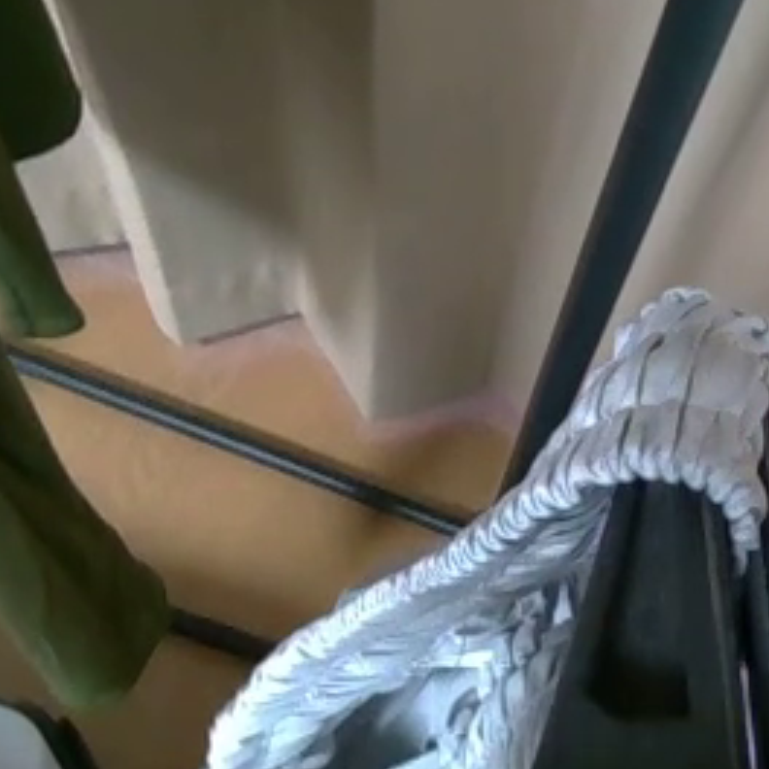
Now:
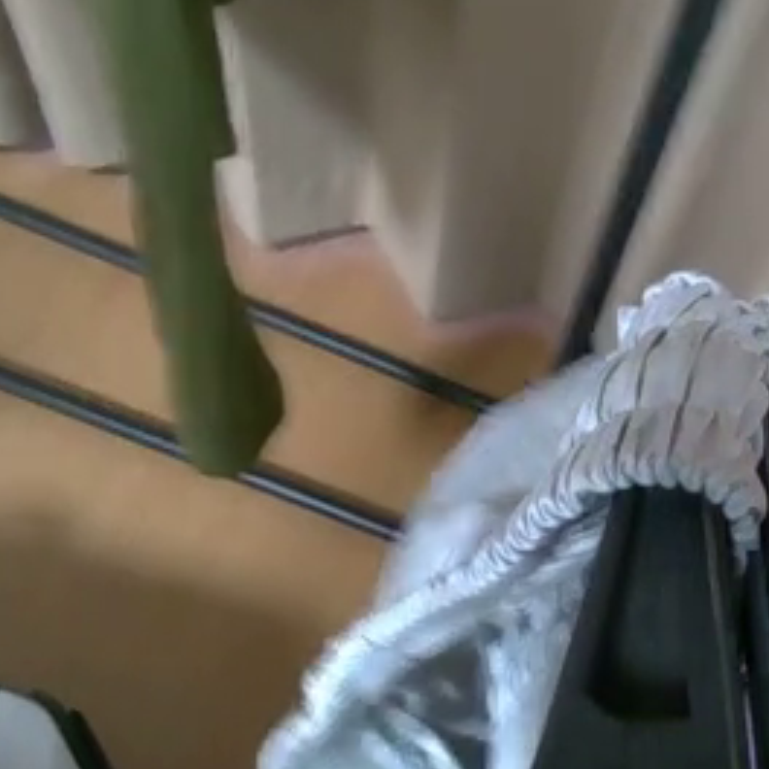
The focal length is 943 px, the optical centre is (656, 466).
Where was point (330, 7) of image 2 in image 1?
[234, 105]
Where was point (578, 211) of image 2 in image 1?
[528, 311]
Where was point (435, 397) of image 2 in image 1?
[382, 515]
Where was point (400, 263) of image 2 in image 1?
[334, 355]
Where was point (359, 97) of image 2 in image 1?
[278, 192]
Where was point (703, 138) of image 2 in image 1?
[663, 247]
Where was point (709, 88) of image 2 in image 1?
[667, 201]
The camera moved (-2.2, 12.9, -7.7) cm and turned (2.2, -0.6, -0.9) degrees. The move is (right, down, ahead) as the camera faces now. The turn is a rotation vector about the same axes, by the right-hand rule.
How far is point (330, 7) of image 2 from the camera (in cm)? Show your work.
In image 1: (234, 105)
Lens distortion: too large to triangulate
Depth by eye ≈ 70.7 cm
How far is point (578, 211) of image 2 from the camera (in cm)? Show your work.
In image 1: (528, 311)
Lens distortion: small
Corrected for the turn = (528, 311) rotated by (-2.2, 0.6, 0.9) degrees = (541, 346)
Disparity in y = 346 − 211 = 135 px
Pixels from centre = 346 − 466 = -120 px
Depth = (focal length × move down − pixels from centre × move ahead) ÷ disparity = (943 × 12.9 − (-120) × (-7.7)) ÷ 135 = (12164.7 − 924) ÷ 135 = 11240.7 ÷ 135 = 83.3 cm
